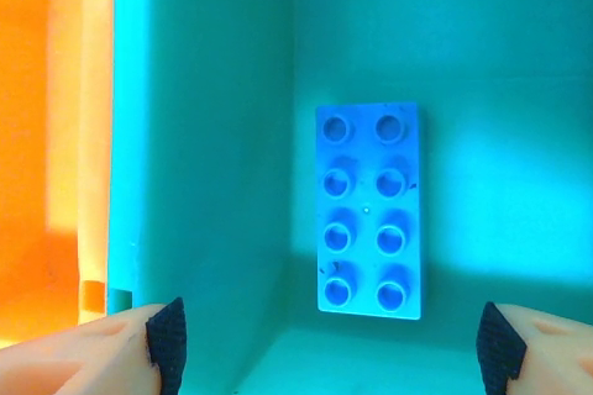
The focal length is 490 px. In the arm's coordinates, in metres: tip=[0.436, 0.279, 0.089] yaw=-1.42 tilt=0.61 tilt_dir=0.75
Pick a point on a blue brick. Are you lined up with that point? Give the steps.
Blue brick: at (368, 210)
Going straight down, the gripper lands at: (392, 274)
Error right in the image ≈ -0.007 m
Error up in the image ≈ 0.018 m
Image right, in the arm's axes = (cos(yaw), sin(yaw)) = (cos(-1.42), sin(-1.42)) = (0.150, -0.989)
Image up, in the arm's axes = (-sin(yaw), cos(yaw)) = (0.989, 0.150)
Move = error right * image right + error up * image up = -0.007 * (0.150, -0.989) + 0.018 * (0.989, 0.150) = (0.017, 0.010) m
New position = tip + move = (0.436, 0.279) + (0.017, 0.010) = (0.453, 0.289) m
Length of the move = sqrt(0.017^2 + 0.010^2) = 0.01972 m
Lined up (within 0.02 m)? 0.01972 < 0.02, so yes
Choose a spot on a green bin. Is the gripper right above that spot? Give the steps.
Green bin: at (204, 90)
Going straight down, the gripper lands at: (392, 274)
Error right in the image ≈ -0.042 m
Error up in the image ≈ 0.051 m
Image right, in the arm's axes = (cos(yaw), sin(yaw)) = (cos(-1.42), sin(-1.42)) = (0.150, -0.989)
Image up, in the arm's axes = (-sin(yaw), cos(yaw)) = (0.989, 0.150)
Move = error right * image right + error up * image up = -0.042 * (0.150, -0.989) + 0.051 * (0.989, 0.150) = (0.044, 0.049) m
New position = tip + move = (0.436, 0.279) + (0.044, 0.049) = (0.480, 0.328) m
Length of the move = sqrt(0.044^2 + 0.049^2) = 0.066 m
Lined up (within 0.02 m)? 0.066 >= 0.02, so no
